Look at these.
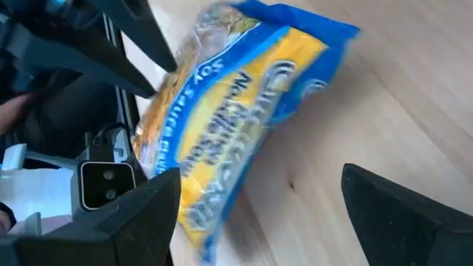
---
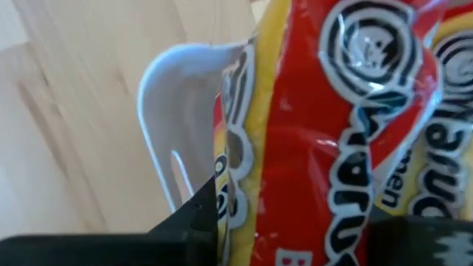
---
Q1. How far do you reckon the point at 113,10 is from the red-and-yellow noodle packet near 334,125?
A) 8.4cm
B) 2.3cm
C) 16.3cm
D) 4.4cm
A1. C)

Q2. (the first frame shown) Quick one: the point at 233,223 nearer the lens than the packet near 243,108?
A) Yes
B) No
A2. B)

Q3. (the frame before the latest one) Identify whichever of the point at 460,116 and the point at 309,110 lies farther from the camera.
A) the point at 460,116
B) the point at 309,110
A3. B)

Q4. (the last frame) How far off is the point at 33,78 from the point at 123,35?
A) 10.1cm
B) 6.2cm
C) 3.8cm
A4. B)

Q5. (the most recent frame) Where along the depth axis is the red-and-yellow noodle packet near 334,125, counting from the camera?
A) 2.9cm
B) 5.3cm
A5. B)

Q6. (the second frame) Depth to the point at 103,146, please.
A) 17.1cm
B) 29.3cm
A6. A)

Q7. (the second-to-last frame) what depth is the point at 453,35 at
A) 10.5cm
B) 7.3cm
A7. A)

